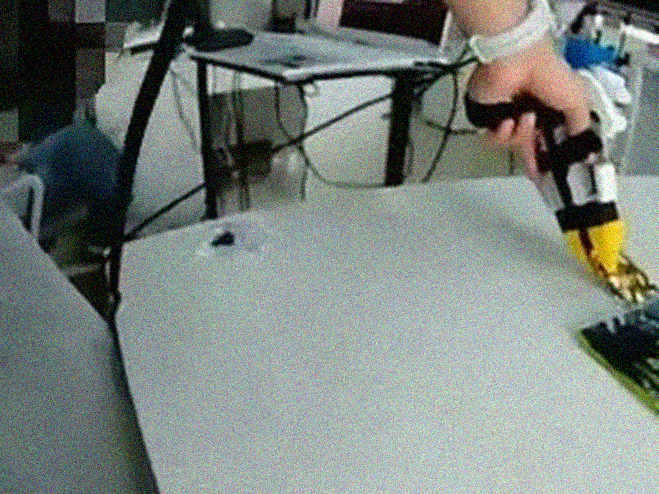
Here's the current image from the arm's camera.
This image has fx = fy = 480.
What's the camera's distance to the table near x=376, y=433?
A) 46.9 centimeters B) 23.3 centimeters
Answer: B
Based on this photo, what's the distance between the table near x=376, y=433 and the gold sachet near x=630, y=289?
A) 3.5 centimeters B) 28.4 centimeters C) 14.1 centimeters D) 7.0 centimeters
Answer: B
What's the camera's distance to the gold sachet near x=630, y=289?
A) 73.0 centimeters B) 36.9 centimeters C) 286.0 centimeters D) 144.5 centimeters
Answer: B
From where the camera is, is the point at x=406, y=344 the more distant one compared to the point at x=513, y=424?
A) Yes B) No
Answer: A
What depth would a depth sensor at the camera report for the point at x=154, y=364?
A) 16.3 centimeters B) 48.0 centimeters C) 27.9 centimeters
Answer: C
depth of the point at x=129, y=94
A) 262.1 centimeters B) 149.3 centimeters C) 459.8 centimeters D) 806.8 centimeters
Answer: B
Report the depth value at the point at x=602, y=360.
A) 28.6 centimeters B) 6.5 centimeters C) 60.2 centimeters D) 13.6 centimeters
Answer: A
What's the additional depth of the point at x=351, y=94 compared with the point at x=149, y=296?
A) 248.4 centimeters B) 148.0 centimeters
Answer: B
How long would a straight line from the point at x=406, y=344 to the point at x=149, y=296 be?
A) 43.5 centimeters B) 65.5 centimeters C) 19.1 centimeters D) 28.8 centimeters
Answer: C
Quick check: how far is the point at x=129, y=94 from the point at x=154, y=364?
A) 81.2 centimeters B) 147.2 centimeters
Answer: B
